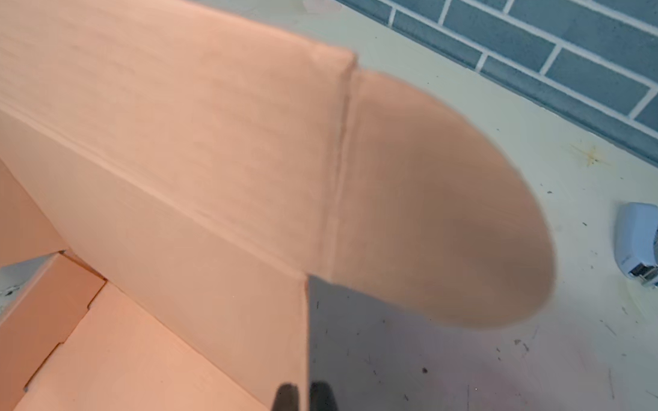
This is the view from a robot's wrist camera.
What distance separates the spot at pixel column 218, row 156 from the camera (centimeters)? 7.3 centimeters
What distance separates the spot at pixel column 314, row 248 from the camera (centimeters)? 7.3 centimeters
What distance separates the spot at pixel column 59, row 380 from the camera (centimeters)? 21.3 centimeters
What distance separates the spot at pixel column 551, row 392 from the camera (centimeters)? 27.2 centimeters
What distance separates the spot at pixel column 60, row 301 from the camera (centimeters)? 20.8 centimeters
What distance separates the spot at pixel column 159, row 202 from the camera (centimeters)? 9.5 centimeters
